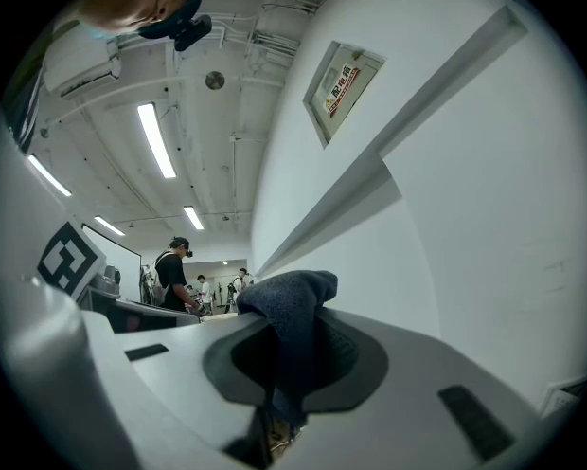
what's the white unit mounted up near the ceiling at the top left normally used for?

cooling or heating the room

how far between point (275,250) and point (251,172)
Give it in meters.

1.78 m

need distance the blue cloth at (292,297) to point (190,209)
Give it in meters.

3.84 m

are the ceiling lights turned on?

yes, the ceiling lights are glowing.

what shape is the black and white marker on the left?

it's a square, tilted at an angle.

